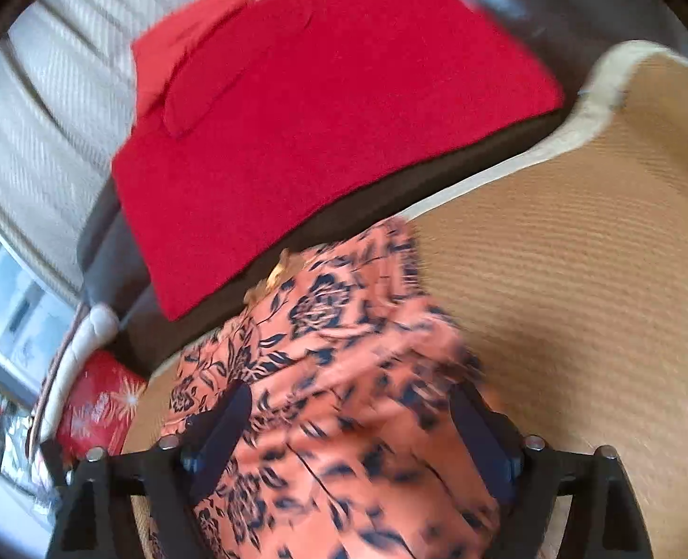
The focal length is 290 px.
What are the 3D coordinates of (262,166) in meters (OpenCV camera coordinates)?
(-0.137, -0.193, 0.456)

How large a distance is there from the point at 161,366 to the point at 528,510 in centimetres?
83.2

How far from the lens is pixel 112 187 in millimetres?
613

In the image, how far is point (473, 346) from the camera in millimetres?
180

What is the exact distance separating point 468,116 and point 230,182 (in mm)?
411

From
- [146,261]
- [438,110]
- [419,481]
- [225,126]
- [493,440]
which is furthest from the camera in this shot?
[146,261]

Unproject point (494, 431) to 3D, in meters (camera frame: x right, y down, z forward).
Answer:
(0.046, 0.046, 0.072)

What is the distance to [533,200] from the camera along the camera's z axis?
0.779ft

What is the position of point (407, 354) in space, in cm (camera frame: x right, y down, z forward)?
(4.6, 5.4, 20.2)

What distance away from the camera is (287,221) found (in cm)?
46.8

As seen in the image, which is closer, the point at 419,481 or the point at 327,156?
the point at 419,481

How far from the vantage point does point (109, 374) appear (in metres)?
0.591

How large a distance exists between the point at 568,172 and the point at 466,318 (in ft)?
0.724

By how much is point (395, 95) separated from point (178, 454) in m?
0.477

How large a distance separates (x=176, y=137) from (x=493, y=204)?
0.610 m

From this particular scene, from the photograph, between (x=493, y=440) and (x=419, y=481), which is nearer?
(x=493, y=440)

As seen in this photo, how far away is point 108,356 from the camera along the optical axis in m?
0.616

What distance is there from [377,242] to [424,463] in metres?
0.232

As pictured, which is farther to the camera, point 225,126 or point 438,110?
point 225,126

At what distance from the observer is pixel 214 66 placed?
0.436m

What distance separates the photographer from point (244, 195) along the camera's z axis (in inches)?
18.73

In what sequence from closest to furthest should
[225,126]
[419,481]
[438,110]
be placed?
[419,481] → [438,110] → [225,126]

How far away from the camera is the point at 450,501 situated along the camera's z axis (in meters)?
0.113
